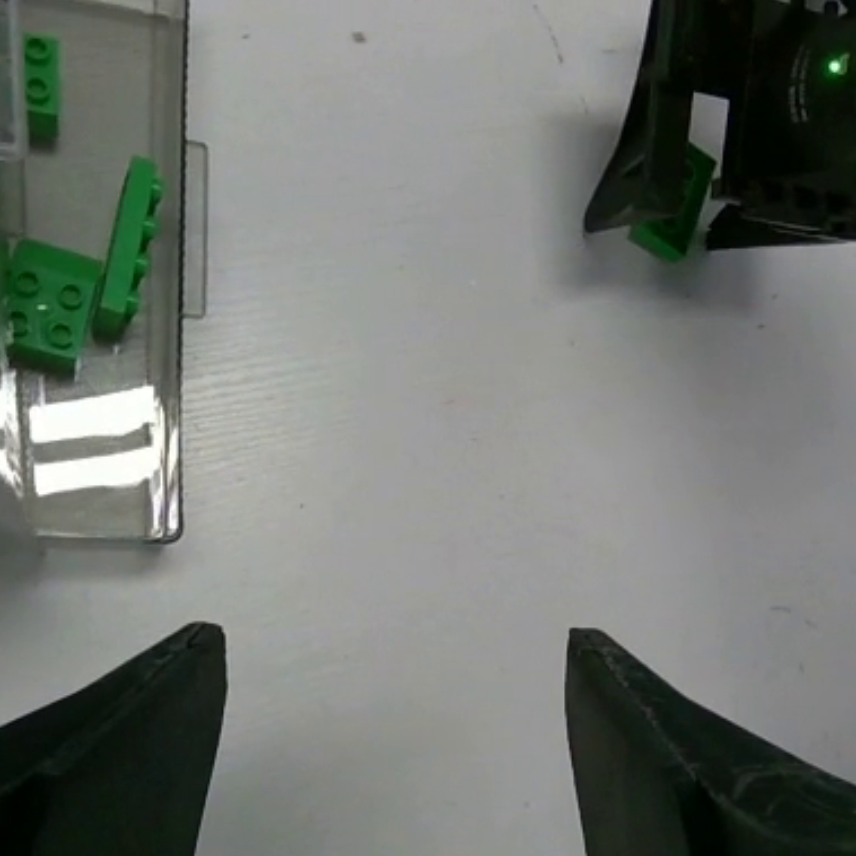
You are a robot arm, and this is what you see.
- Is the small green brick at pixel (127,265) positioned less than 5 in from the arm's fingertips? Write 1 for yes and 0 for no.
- 0
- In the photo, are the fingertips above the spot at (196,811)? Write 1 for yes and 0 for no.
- 1
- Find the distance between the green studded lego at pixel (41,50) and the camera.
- approx. 13.7 in
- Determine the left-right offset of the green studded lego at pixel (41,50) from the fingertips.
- 5.8 in to the left
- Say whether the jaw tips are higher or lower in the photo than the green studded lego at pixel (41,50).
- lower
